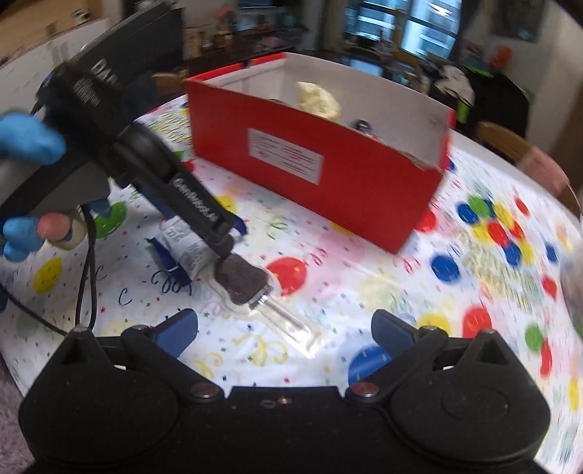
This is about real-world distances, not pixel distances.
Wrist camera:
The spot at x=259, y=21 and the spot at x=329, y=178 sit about 3.994 metres from each other.
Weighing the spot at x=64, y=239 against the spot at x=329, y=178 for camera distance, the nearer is the spot at x=64, y=239.
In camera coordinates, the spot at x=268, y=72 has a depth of 0.354 metres.
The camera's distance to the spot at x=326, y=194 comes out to 0.254 metres.
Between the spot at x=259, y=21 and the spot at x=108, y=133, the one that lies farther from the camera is the spot at x=259, y=21.
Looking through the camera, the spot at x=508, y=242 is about 0.289 metres away.
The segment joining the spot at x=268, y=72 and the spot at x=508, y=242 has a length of 0.436 metres.
